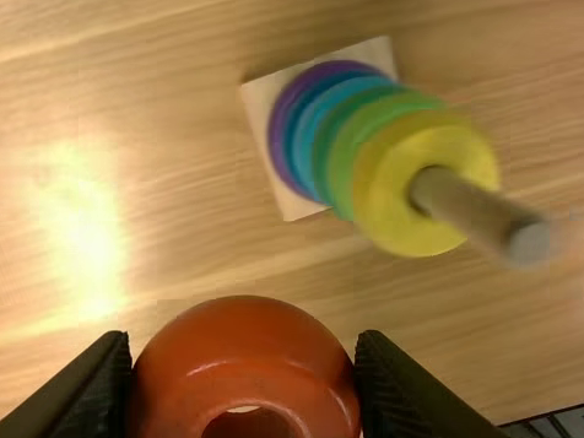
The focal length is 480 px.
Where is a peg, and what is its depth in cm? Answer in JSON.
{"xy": [481, 215], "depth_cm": 12.4}
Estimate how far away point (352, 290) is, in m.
0.321
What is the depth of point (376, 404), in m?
0.079
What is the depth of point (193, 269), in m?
0.307
